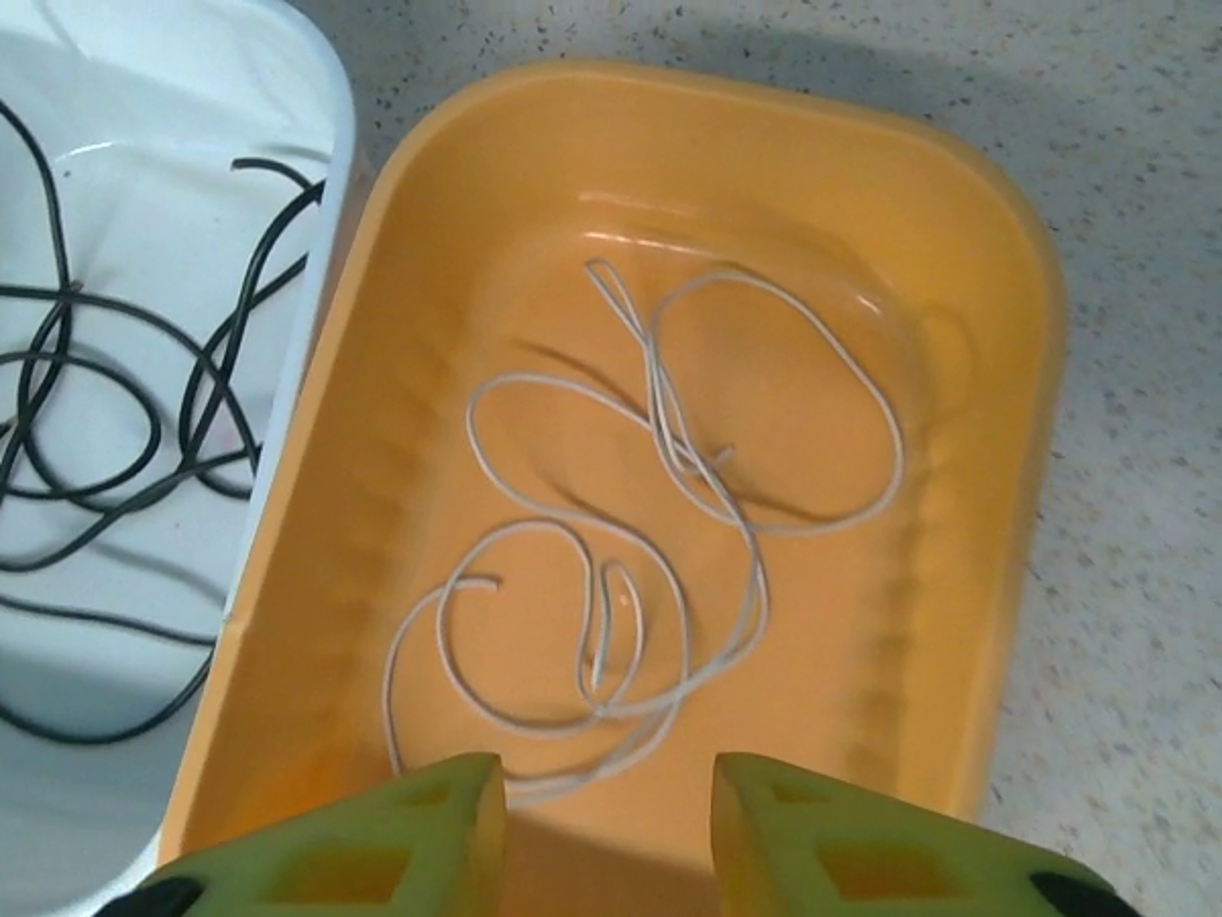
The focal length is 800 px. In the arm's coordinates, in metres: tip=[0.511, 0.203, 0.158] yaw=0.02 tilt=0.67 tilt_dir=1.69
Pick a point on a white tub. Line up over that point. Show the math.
White tub: pixel (141, 96)
Spot straight below the gripper: (646, 716)
Gap right in the picture ~ -0.156 m
Gap up in the picture ~ 0.194 m
Picture right, in the arm's axes = (cos(yaw), sin(yaw)) = (cos(0.02), sin(0.02)) = (1.000, 0.020)
Picture up, in the arm's axes = (-sin(yaw), cos(yaw)) = (-0.020, 1.000)
Move = gap right * picture right + gap up * picture up = -0.156 * (1.000, 0.020) + 0.194 * (-0.020, 1.000) = (-0.160, 0.191) m
New position = tip + move = (0.511, 0.203) + (-0.160, 0.191) = (0.351, 0.394) m
Distance to move = sqrt((-0.160)**2 + 0.191**2) = 0.249 m
Lined up to begin with (within 0.02 m)? 0.249 >= 0.02, so no
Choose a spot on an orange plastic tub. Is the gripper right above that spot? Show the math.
Orange plastic tub: pixel (671, 174)
Spot straight below the gripper: (646, 716)
Gap right in the picture ~ 0.012 m
Gap up in the picture ~ 0.145 m
Picture right, in the arm's axes = (cos(yaw), sin(yaw)) = (cos(0.02), sin(0.02)) = (1.000, 0.020)
Picture up, in the arm's axes = (-sin(yaw), cos(yaw)) = (-0.020, 1.000)
Move = gap right * picture right + gap up * picture up = 0.012 * (1.000, 0.020) + 0.145 * (-0.020, 1.000) = (0.009, 0.145) m
New position = tip + move = (0.511, 0.203) + (0.009, 0.145) = (0.520, 0.348) m
Distance to move = sqrt(0.009**2 + 0.145**2) = 0.145 m
Lined up (within 0.02 m)? 0.145 >= 0.02, so no
